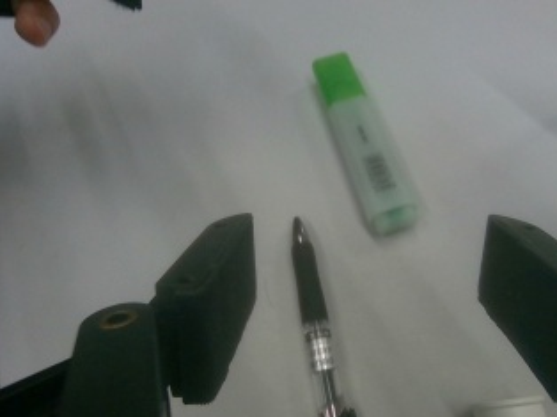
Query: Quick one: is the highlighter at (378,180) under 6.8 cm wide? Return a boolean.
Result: true
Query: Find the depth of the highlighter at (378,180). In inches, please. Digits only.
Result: 7.6
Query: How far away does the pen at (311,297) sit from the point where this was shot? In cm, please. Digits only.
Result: 17.4
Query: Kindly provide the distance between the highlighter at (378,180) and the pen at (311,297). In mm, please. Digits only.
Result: 67
